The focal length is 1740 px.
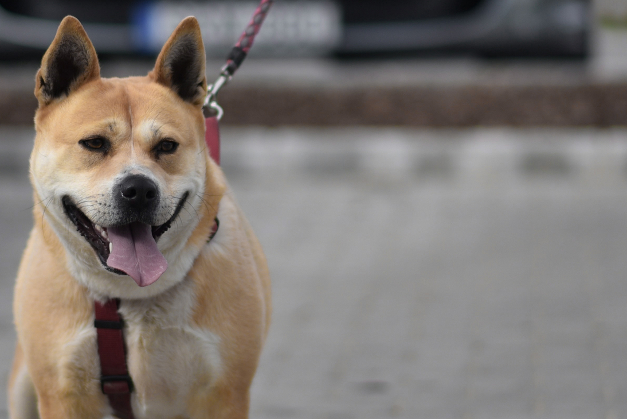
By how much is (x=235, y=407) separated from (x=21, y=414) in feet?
2.01

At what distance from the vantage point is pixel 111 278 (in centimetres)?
342

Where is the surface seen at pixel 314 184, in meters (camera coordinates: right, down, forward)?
(0.00, -0.13, 8.70)

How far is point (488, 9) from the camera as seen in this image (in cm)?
872

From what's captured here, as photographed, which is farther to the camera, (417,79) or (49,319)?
(417,79)

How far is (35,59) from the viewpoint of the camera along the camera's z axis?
8662 millimetres

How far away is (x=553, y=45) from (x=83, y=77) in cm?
576

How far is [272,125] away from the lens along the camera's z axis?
9.36m

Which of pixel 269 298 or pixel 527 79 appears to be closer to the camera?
pixel 269 298

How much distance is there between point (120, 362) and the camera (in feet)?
11.3

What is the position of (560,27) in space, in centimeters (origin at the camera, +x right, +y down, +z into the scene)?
(127, -93, 889)

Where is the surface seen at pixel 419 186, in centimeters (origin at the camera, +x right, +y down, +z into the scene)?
(53, -12, 865)

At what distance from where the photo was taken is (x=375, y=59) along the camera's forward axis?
867cm

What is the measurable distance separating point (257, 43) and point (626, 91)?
244 cm

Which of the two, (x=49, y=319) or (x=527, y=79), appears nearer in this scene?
(x=49, y=319)

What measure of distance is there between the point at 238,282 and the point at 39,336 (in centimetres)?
41

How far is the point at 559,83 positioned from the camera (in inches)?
408

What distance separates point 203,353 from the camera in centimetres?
346

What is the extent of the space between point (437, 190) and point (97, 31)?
72.7 inches

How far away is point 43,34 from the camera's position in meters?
8.55

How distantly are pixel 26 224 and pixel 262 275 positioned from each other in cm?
408
